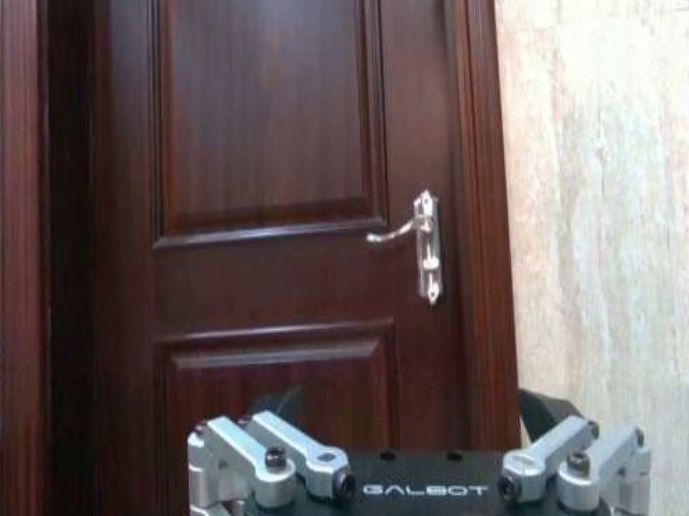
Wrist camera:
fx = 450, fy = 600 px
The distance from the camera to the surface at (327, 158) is 826 millimetres.
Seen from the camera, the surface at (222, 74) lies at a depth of 869 millimetres.
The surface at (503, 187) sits 662 millimetres from the camera.
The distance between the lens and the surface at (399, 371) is 781 millimetres.
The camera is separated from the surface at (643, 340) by 625 millimetres.
